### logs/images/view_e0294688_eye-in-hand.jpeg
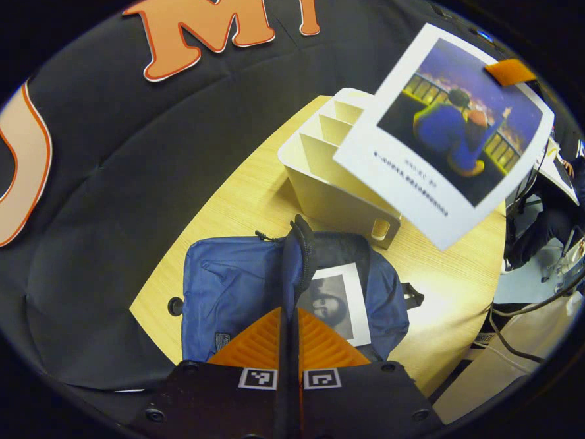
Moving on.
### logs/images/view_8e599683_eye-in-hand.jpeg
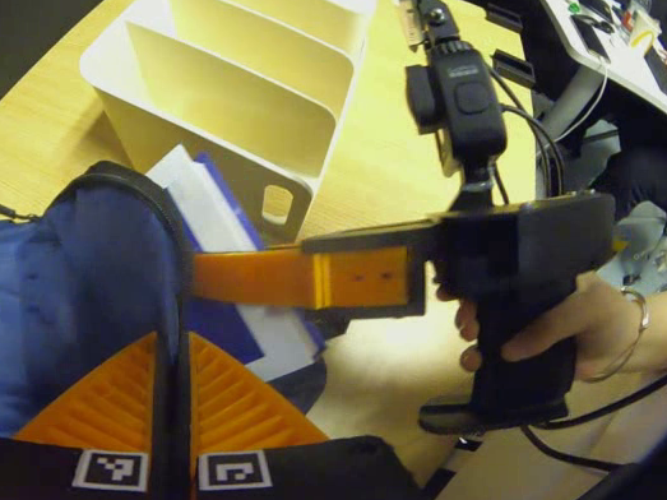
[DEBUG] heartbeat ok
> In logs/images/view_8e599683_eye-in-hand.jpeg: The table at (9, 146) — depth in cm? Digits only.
40.1
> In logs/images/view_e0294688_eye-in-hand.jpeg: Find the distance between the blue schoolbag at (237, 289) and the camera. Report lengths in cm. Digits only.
32.1
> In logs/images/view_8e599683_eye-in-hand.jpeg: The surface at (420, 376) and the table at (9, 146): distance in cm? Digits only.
62.5
